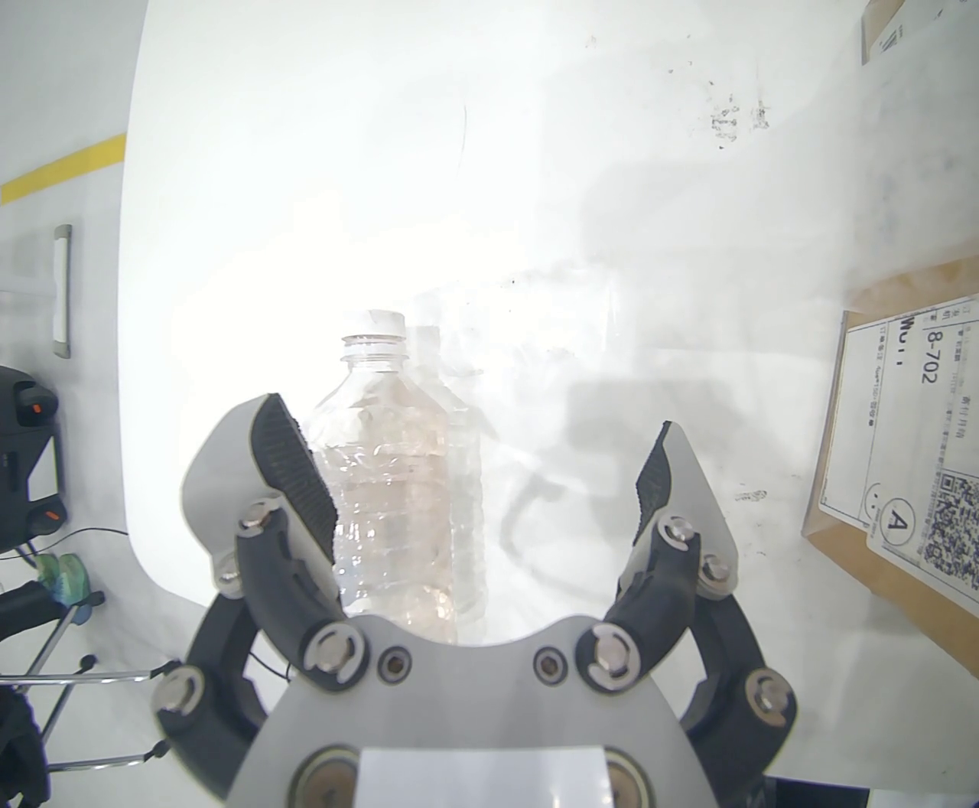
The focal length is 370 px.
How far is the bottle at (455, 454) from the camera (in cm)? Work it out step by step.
True span ≈ 16.4 cm
Endpoints: (432, 327), (484, 614)
Apparent span = √((484 - 432)² + (614 - 327)²) = 292 px
Distance = focal length × true span / apparent span = 370 × 16.4 / 292 = 20.8 cm
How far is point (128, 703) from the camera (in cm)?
139.0
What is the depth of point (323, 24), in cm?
19.8
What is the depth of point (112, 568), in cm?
131.9
